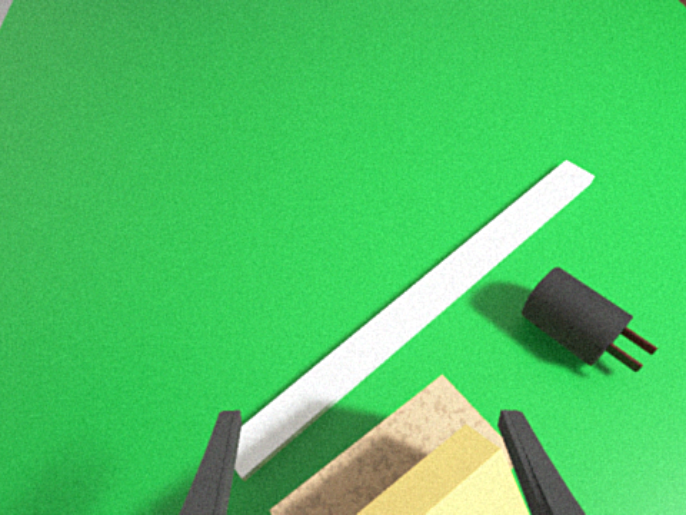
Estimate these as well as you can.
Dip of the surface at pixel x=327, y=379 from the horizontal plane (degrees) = 0
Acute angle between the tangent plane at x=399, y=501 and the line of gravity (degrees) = 55
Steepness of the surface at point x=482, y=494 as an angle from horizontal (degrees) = 55
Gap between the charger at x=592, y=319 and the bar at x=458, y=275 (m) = 0.033
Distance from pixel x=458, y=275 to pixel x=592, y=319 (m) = 0.078
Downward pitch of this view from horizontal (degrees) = 54
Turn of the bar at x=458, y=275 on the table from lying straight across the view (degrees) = 41
